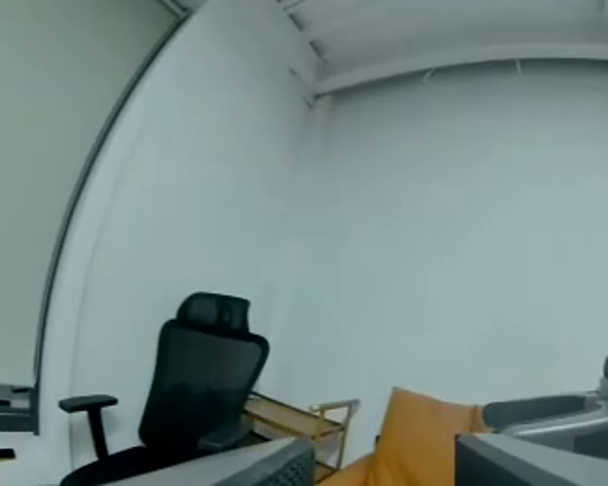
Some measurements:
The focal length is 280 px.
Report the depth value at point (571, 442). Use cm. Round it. Maybe 9 cm.
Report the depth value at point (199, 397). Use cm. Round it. Maybe 103 cm.
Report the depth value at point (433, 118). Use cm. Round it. Maybe 151 cm.
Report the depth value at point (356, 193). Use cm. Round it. Maybe 160 cm.
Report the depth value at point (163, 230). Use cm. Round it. Maybe 126 cm.
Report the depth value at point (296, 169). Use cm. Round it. Maybe 192 cm.
